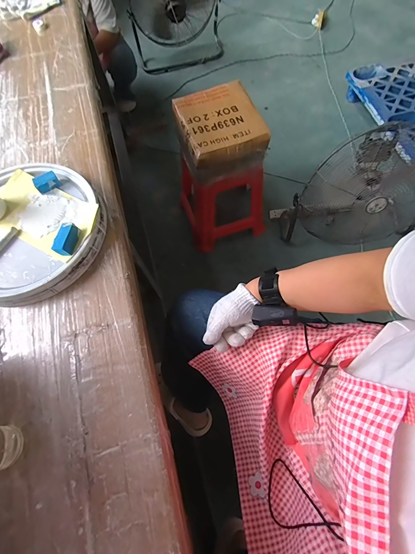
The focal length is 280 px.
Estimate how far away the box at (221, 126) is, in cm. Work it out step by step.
Opposite edges: (207, 89), (237, 172)
Actual size ≈ 32.4 cm
Size in pixels = sqrt((237 - 207)^2 + (172 - 89)^2) = 88 px
Distance = focal length * actual size / size in pixels = 280 * 32.4 / 88 = 103.1 cm
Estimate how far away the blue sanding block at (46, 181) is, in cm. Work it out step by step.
Opposite edges: (35, 187), (57, 177)
Actual size ≈ 4.9 cm
Size in pixels = sqrt((57 - 35)^2 + (187 - 177)^2) = 24 px
Distance = focal length * actual size / size in pixels = 280 * 4.9 / 24 = 57.2 cm
